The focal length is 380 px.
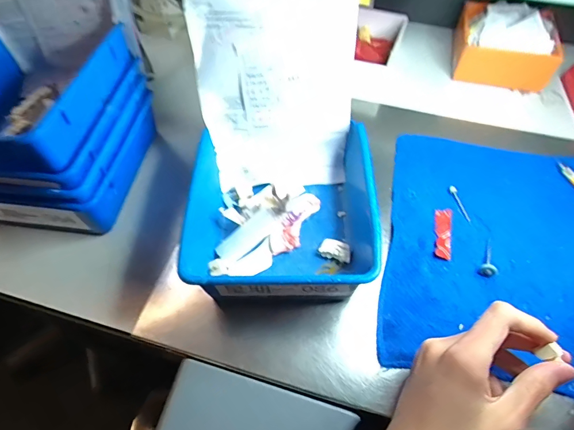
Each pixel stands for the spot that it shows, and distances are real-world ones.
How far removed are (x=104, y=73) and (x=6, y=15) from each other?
0.138 metres

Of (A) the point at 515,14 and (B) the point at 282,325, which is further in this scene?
(A) the point at 515,14

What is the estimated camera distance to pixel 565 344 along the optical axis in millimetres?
323

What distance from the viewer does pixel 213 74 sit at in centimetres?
36.0

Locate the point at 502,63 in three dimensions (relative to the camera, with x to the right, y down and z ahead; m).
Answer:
(0.312, -0.219, 0.545)

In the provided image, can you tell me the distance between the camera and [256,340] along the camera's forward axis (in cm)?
32.9

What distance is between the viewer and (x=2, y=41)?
396 millimetres

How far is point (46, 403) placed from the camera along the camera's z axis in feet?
3.680

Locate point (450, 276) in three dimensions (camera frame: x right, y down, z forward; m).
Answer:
(0.154, 0.058, 0.354)

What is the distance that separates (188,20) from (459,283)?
33.9cm

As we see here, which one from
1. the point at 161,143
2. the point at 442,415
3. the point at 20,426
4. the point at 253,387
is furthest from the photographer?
the point at 20,426

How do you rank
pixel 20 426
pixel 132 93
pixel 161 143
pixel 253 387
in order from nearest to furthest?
pixel 253 387
pixel 132 93
pixel 161 143
pixel 20 426

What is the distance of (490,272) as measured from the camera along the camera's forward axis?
348mm

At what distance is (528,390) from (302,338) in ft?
0.547

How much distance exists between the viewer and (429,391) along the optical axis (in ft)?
0.799

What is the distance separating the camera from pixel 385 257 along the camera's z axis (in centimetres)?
37.1

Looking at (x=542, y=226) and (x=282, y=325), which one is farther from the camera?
(x=542, y=226)

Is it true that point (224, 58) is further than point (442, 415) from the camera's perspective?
Yes

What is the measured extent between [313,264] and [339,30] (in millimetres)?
214

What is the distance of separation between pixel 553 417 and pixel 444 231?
0.172m

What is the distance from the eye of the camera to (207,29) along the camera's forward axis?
1.105ft

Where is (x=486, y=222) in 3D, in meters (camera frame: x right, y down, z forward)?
(0.208, 0.008, 0.392)
